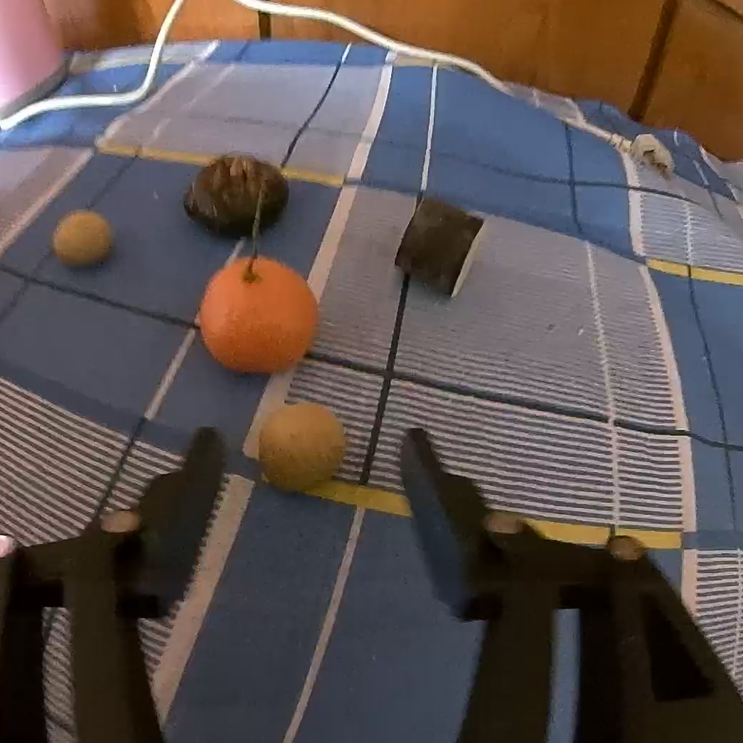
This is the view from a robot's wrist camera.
Query: Does the left half of the photo contain less or more of the orange seen at x=258, y=320 than the right half?
Result: more
Query: Would a person facing the camera need to reach to their right to get the dark round fruit seen at x=222, y=195?
Result: yes
Query: Suppose the image were accidentally flipped top-to-bottom. On which side of centre would the dark round fruit seen at x=222, y=195 then be, right or left?
Result: left
